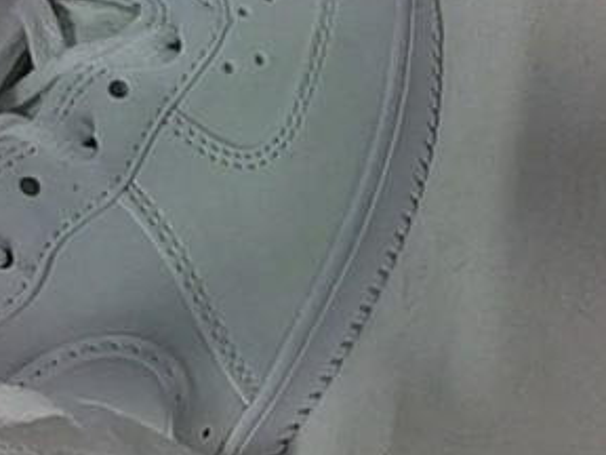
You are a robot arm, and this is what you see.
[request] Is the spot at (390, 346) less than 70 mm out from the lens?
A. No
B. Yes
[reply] A
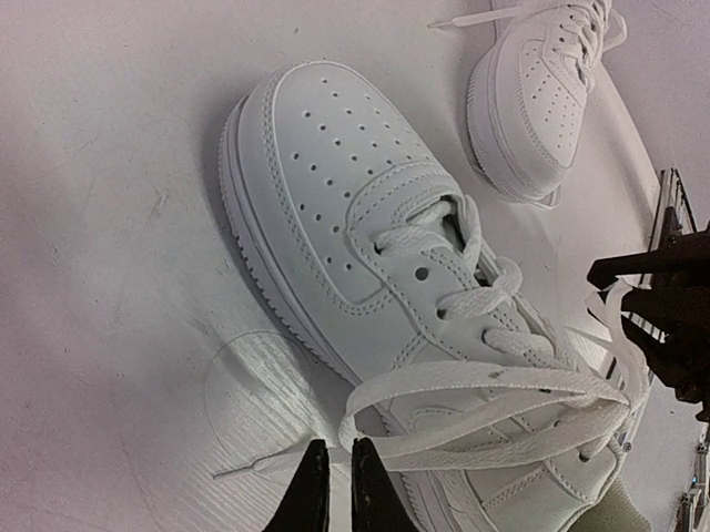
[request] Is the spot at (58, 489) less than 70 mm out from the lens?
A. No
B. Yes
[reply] A
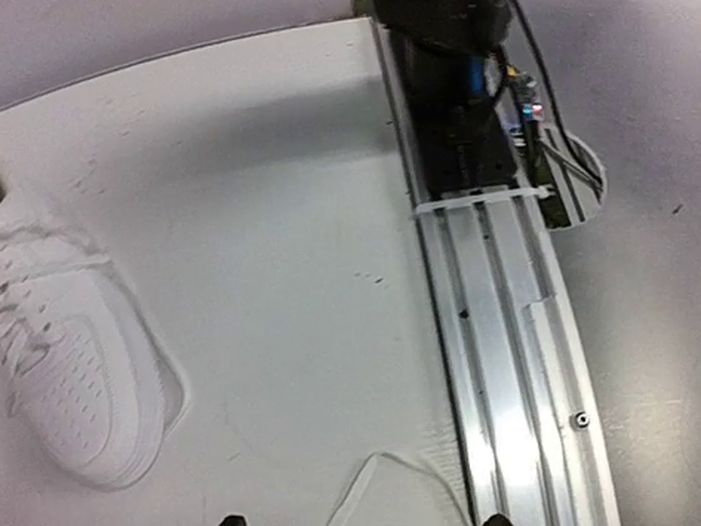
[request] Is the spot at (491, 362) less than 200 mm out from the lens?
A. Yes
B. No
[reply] B
